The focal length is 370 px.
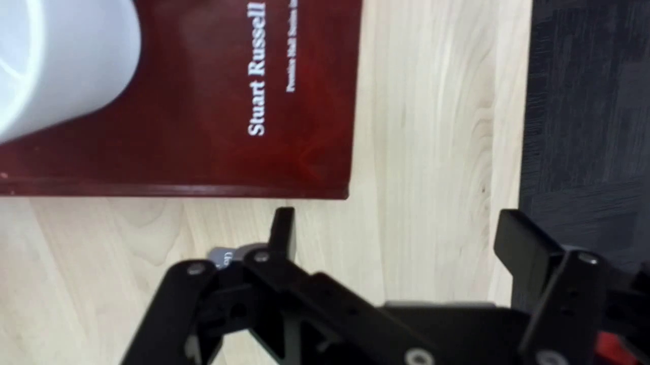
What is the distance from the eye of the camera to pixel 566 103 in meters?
1.233

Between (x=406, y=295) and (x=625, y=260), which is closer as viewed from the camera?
(x=406, y=295)

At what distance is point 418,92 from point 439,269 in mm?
138

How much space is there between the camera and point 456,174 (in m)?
0.263

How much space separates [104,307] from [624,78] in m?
1.572

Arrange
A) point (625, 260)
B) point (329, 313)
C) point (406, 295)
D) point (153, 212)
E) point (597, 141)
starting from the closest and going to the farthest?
point (329, 313), point (153, 212), point (406, 295), point (597, 141), point (625, 260)

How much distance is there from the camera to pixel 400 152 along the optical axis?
0.250m

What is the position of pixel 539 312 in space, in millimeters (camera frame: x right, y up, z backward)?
(48, -29, -84)

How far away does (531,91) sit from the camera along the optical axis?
119.2 centimetres

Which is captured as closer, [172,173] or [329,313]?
[329,313]

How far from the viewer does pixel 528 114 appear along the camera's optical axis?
1.216 m

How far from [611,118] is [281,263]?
5.082 feet

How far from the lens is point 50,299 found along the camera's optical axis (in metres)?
0.243

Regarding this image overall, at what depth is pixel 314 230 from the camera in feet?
0.848

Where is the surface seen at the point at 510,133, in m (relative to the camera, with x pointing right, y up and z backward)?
(0.127, 0.035, -0.259)

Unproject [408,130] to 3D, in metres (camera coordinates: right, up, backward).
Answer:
(0.053, 0.036, -0.246)

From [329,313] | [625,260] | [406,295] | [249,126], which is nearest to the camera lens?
[329,313]

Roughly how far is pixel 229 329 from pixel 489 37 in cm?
22.6

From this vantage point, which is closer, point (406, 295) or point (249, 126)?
point (249, 126)

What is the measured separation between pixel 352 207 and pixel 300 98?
0.095 meters

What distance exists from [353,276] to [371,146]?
0.098 m

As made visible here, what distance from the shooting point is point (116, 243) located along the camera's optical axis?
9.36 inches

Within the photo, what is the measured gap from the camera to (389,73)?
232 millimetres
